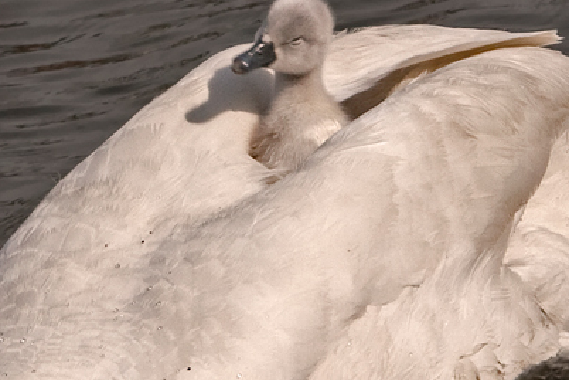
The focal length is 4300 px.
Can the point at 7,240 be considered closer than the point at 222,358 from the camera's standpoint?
No

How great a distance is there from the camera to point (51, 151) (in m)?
18.1

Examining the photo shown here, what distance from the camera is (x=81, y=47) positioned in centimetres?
1964

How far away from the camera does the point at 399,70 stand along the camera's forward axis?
50.3ft

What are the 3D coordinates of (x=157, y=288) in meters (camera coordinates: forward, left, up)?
(13.29, 0.39, -0.30)

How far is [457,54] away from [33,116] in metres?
3.75

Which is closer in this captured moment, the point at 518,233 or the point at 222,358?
the point at 222,358

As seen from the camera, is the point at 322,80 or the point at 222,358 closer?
the point at 222,358

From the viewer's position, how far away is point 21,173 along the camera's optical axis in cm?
1781

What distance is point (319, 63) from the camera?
15.1m

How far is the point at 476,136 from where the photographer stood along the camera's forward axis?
1428 cm

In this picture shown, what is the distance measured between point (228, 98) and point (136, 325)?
213 cm

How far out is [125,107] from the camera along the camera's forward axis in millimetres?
18703

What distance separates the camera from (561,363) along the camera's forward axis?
1484 cm

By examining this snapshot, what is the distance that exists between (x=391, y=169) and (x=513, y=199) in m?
0.98

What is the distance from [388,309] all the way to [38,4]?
7.09 meters

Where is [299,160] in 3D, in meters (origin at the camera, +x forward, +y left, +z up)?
(14.62, -0.05, 0.10)

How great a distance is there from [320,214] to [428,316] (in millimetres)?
743

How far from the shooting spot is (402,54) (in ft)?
51.9

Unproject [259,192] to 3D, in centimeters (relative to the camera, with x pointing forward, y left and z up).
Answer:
(1404, 8, -1)

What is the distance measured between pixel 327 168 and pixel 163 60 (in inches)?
230
